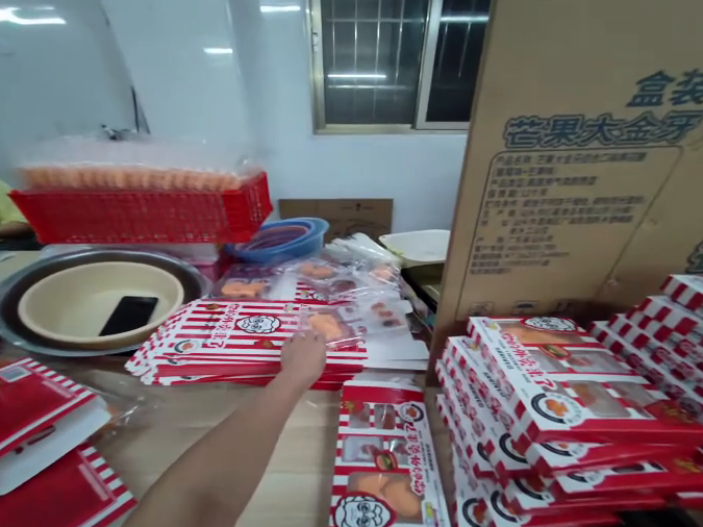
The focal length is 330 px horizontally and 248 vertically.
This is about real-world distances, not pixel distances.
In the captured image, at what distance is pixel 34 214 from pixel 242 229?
418mm

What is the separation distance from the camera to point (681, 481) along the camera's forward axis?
9.49 inches

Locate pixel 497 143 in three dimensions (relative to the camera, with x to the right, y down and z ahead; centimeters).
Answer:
(13.5, -14.5, 32.1)

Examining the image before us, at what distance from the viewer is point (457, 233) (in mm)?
375

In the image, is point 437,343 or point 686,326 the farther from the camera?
point 437,343

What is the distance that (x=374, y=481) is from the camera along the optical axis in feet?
1.164

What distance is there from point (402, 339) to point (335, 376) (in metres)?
0.151

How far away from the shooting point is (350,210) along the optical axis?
207.9 cm

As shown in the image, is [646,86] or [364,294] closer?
[646,86]

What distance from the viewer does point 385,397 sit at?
21.07 inches

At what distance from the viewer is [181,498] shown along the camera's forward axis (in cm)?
19.5

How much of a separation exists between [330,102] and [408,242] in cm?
149.3

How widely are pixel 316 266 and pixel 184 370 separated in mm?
429

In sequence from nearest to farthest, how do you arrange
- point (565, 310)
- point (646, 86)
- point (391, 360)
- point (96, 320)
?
point (646, 86), point (565, 310), point (391, 360), point (96, 320)

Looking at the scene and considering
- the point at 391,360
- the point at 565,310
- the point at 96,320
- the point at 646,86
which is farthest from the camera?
the point at 96,320

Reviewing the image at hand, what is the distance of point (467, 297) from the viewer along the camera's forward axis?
425 millimetres

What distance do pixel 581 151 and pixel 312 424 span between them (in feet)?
1.803

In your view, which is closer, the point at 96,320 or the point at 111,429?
the point at 111,429

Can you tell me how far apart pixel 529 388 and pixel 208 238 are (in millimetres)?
706

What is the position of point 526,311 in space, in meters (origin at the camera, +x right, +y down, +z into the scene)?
(0.238, 0.089, 0.440)

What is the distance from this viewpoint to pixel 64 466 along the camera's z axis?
36.1cm

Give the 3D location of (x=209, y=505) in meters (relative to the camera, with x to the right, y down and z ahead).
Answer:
(-0.097, 0.220, 0.201)

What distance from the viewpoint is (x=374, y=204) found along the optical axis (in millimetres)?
2042
